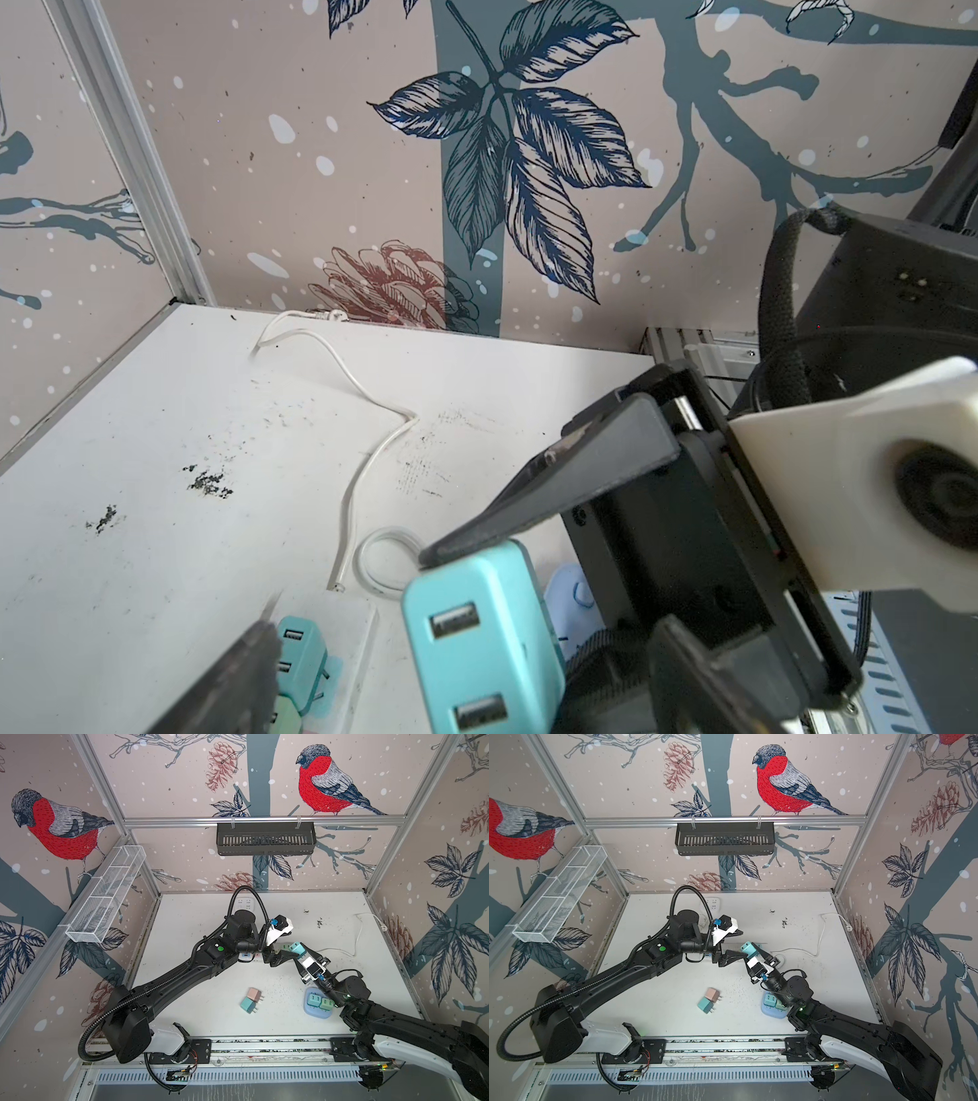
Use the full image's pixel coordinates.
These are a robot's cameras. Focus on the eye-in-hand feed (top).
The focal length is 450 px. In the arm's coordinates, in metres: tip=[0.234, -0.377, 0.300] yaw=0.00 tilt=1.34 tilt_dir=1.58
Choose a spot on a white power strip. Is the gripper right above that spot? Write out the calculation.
White power strip: pixel (354, 649)
Spot straight below the gripper: (458, 661)
Offset right in the picture ≈ -0.080 m
Offset up in the picture ≈ 0.099 m
Picture right, in the arm's axes = (cos(yaw), sin(yaw)) = (cos(0.00), sin(0.00)) = (1.000, 0.000)
Picture up, in the arm's axes = (-sin(yaw), cos(yaw)) = (0.000, 1.000)
Move = offset right × picture right + offset up × picture up = -0.080 × (1.000, 0.000) + 0.099 × (0.000, 1.000) = (-0.080, 0.099) m
New position = tip + move = (0.234, -0.377) + (-0.080, 0.099) = (0.154, -0.278) m
Distance to move = √((-0.080)² + 0.099²) = 0.127 m
Lined up (within 0.02 m)? 0.127 ≥ 0.02, so no
